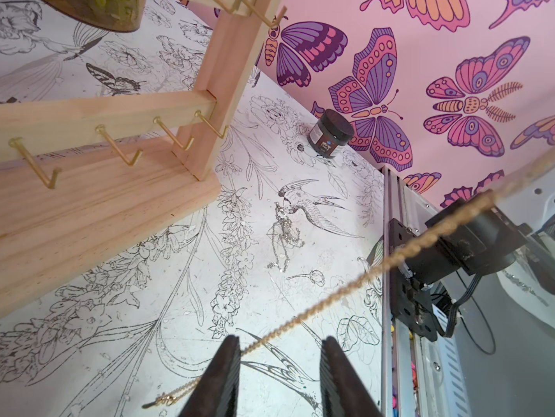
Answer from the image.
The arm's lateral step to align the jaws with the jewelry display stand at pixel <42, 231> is sixteen centimetres left.
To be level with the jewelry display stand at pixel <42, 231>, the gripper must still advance nine centimetres.
